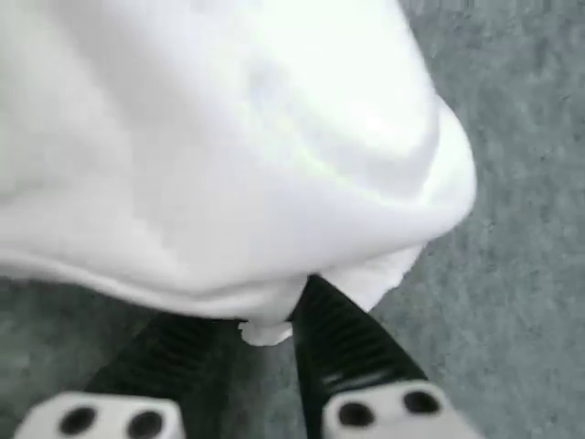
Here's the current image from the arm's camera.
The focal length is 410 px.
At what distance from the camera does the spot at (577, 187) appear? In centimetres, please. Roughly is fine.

From where the picture was taken, the spot at (577, 187) is about 18 centimetres away.

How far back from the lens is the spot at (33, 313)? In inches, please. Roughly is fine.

The z-distance from the camera to the spot at (33, 313) is 5 inches.

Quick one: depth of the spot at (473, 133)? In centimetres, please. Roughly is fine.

The z-distance from the camera to the spot at (473, 133) is 17 centimetres.

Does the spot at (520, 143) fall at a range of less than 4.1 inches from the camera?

No.

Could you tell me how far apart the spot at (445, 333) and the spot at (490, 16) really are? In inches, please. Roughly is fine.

The spot at (445, 333) and the spot at (490, 16) sit about 5 inches from each other.

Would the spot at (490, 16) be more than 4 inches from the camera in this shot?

Yes.

